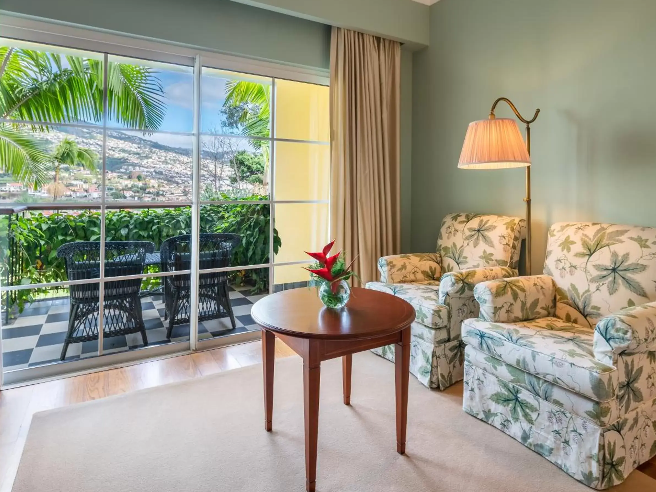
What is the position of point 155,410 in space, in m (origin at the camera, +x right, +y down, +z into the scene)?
(-0.87, 0.83, 2.21)

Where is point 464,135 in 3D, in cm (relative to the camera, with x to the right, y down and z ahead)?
(104, -84, 322)

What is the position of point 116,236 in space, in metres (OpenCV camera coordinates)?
(-1.34, -0.06, 2.76)

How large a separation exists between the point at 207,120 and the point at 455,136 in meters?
1.85

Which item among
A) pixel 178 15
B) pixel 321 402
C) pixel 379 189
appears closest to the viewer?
pixel 321 402

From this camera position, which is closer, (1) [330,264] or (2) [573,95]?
(1) [330,264]

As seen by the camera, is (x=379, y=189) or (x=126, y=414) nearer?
(x=126, y=414)

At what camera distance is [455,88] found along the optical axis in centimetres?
328

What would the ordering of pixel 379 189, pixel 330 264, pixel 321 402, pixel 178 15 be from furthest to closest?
pixel 379 189 → pixel 178 15 → pixel 321 402 → pixel 330 264

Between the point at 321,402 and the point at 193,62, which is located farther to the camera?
the point at 193,62

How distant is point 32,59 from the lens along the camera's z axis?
2471mm

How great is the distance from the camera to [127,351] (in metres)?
2.85

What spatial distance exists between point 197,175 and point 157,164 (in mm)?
257

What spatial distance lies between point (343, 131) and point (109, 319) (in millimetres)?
2074

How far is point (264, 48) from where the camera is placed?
3.02 meters

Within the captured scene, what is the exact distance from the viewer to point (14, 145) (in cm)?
244

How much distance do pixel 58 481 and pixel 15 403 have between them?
0.86 metres

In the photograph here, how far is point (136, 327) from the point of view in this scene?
2.90m

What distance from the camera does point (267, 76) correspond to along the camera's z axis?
123 inches

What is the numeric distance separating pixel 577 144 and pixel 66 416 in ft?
10.2

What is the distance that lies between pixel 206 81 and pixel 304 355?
2.18 metres

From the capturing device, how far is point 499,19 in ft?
9.57

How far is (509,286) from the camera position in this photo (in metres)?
2.15
